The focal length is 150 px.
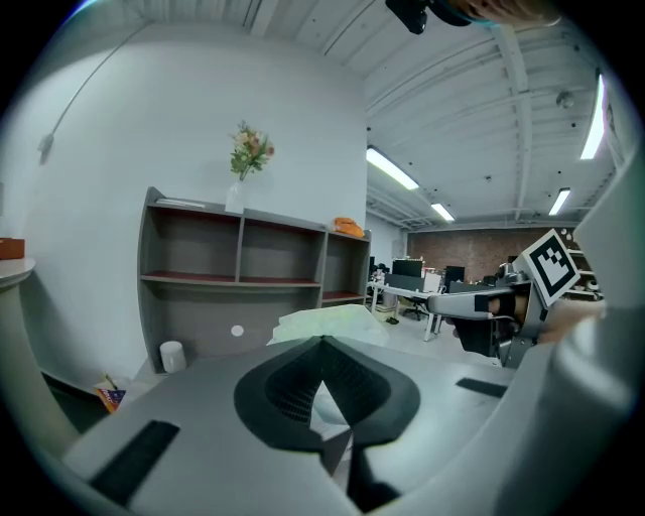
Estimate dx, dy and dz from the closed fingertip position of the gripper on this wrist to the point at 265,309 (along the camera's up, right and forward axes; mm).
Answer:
(-169, -256, 498)

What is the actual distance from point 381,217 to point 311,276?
4913 mm

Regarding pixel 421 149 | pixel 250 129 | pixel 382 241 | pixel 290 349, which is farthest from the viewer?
pixel 382 241

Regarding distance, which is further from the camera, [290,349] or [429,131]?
[429,131]

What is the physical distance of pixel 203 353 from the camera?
0.463 meters

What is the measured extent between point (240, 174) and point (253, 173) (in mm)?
117

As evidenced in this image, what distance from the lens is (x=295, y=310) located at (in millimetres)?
685

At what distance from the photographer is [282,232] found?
2.087 ft

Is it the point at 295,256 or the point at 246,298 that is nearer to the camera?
the point at 246,298

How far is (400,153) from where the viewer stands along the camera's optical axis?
2.174m

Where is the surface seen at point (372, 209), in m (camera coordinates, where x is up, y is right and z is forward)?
(1.548, 1.540, 4.568)

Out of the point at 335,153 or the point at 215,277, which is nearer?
the point at 215,277

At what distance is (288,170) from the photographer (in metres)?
0.639

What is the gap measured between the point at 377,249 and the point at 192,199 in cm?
521.1

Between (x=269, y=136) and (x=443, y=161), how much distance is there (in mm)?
3015

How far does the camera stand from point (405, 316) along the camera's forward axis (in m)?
3.413

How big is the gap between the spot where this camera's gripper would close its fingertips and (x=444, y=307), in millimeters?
144

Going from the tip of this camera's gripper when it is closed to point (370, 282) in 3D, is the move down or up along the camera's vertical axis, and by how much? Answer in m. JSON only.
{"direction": "down", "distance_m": 0.541}

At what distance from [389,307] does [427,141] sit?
3.502 meters

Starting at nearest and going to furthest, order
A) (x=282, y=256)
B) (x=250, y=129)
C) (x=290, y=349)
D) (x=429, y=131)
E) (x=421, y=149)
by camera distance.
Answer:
(x=290, y=349) → (x=250, y=129) → (x=282, y=256) → (x=429, y=131) → (x=421, y=149)

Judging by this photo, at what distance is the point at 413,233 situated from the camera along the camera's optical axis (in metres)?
5.883

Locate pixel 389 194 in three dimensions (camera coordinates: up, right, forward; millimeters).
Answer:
(1696, 1741, 3673)

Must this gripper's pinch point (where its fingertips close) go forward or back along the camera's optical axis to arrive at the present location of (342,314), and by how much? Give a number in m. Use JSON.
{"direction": "forward", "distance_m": 0.027}

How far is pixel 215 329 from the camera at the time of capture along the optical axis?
0.496 meters

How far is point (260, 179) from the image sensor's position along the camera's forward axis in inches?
22.72

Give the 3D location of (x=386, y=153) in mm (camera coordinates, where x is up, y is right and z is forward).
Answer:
(1836, 1102, 2257)

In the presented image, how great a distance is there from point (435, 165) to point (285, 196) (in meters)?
3.104
